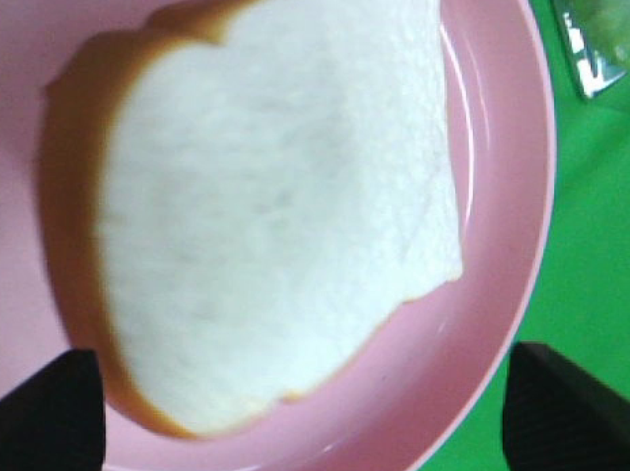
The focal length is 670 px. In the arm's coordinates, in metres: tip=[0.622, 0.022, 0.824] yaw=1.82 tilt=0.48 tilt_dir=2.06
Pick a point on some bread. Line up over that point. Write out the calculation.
Bread: pixel (245, 190)
Spot straight below the gripper: (196, 291)
Gap right in the picture ≈ 0.014 m
Gap up in the picture ≈ 0.025 m
Picture right, in the arm's axes = (cos(yaw), sin(yaw)) = (cos(1.82), sin(1.82)) = (-0.247, 0.969)
Picture up, in the arm's axes = (-sin(yaw), cos(yaw)) = (-0.969, -0.247)
Move = gap right × picture right + gap up × picture up = 0.014 × (-0.247, 0.969) + 0.025 × (-0.969, -0.247) = (-0.028, 0.007) m
New position = tip + move = (0.622, 0.022) + (-0.028, 0.007) = (0.594, 0.029) m
Distance to move = √((-0.028)² + 0.007²) = 0.029 m
Lined up before moving (within 0.02 m)? 0.029 ≥ 0.02, so no
